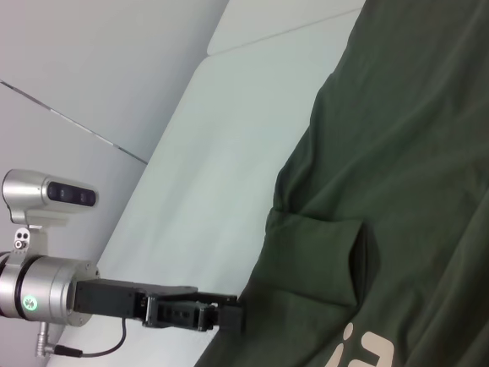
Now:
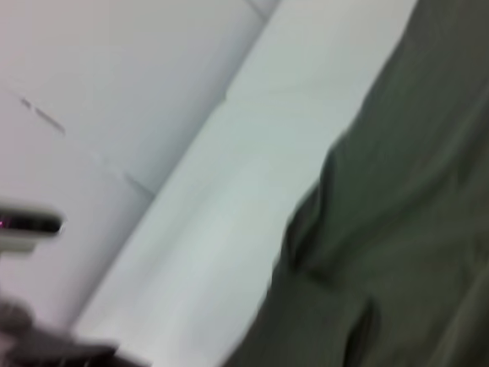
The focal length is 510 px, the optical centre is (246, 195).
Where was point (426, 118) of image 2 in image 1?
[415, 45]
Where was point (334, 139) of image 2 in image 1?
[321, 81]
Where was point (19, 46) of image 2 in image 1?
out of view
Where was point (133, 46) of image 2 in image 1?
[104, 10]
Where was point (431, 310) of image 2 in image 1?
[436, 242]
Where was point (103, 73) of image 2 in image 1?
[76, 41]
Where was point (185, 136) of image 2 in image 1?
[170, 99]
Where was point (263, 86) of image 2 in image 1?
[243, 36]
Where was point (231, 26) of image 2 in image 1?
out of view
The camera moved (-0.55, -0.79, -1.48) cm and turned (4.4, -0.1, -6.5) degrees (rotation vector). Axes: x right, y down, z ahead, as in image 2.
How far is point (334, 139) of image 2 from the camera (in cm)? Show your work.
Match in image 1: (321, 81)
Lens distortion: small
Without the rotation = (321, 81) rotated by (-4.4, 0.1, 6.5) degrees = (331, 130)
Disparity in y = 130 - 139 = -9 px, too small to triangulate
Estimated depth ≈ 57.2 cm
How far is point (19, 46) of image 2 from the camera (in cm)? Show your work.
Match in image 1: out of view, so can't triangulate
Estimated depth ≈ 80.3 cm
